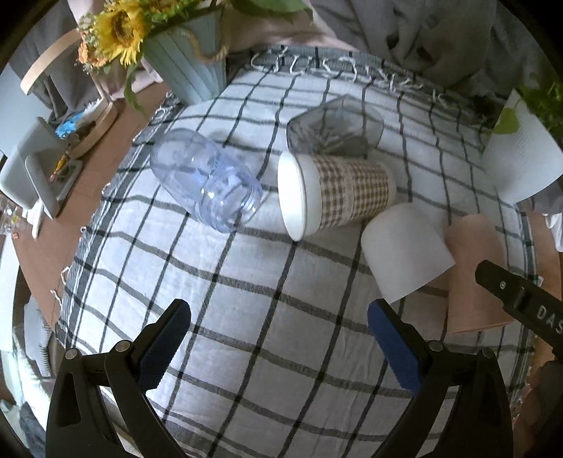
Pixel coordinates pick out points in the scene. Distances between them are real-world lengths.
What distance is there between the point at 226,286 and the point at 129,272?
0.125 m

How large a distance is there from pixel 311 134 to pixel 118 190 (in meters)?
0.279

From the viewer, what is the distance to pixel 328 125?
0.617 ft

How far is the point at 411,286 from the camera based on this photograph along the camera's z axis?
0.123 meters

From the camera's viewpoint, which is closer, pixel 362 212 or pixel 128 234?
pixel 362 212

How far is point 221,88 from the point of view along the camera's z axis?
306 millimetres

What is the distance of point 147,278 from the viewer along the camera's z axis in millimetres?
201

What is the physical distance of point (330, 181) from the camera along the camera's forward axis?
0.146 m

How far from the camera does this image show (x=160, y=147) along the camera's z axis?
0.183 metres

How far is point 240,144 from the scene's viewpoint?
0.255m

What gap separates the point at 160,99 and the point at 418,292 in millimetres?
563

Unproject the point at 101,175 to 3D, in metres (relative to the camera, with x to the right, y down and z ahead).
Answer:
(-0.321, -0.115, 0.281)

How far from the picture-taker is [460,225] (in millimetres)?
153

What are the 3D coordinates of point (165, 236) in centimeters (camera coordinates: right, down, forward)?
(-12.5, -0.3, 21.7)

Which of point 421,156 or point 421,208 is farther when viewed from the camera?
point 421,156

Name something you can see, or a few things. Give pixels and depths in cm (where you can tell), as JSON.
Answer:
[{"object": "white cup", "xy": [405, 247], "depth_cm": 13.3}, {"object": "clear plastic jar", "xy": [204, 180]}, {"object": "checked cloth", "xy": [246, 299], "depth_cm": 18.7}, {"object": "sunflower vase", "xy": [187, 63], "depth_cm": 22.1}, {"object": "grey glass", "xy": [334, 127]}, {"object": "checked paper cup", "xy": [338, 194], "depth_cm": 14.9}]

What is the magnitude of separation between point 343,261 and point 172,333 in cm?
15.4

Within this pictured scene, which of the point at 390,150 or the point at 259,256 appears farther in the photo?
the point at 390,150
